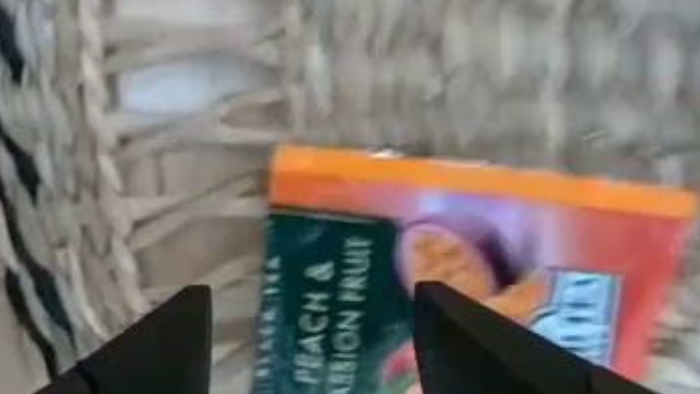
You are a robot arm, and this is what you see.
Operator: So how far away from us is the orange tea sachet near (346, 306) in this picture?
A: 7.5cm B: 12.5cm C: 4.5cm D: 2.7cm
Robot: B
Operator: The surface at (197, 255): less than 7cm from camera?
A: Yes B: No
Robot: B
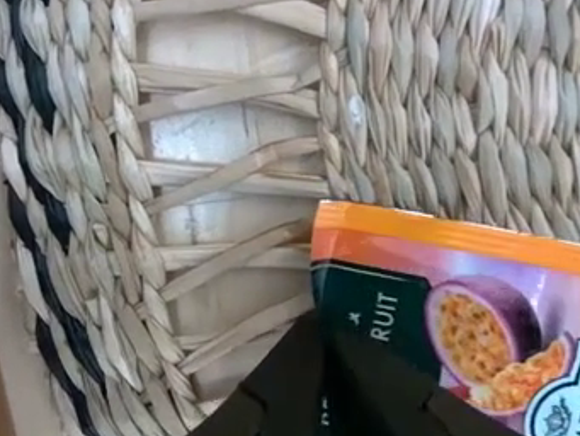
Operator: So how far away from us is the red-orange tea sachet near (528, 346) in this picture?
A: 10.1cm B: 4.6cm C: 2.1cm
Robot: A
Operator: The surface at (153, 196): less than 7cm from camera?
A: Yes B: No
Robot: B
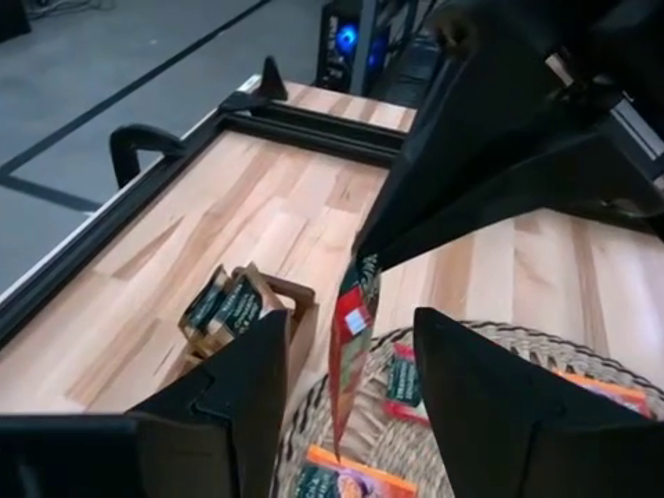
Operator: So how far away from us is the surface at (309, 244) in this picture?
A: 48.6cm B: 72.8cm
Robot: A
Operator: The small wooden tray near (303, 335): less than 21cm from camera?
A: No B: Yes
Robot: A
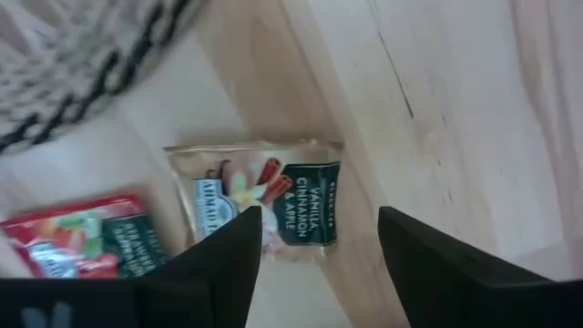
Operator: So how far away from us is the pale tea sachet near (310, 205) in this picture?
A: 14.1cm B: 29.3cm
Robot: A
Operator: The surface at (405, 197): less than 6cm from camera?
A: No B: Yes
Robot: A
